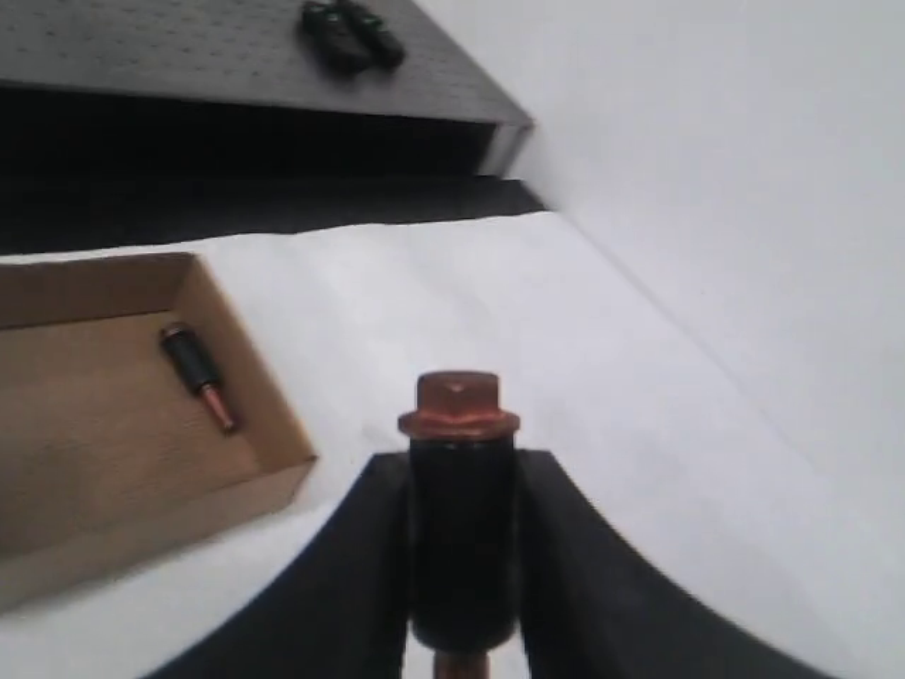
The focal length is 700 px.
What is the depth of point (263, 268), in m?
0.498
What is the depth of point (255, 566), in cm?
35.0
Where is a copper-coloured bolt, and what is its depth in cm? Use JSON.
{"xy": [457, 399], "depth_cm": 11.2}
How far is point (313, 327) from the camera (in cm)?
48.1
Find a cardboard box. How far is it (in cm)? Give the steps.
Position in the image: (120, 473)
Endpoints: (138, 256), (158, 554)
Span in the image = sqrt((158 - 138)**2 + (554 - 256)**2) = 299 px
True span ~ 16.1 cm
Distance from the camera = focal length * true span / span in the image = 700 * 16.1 / 299 = 37.7 cm
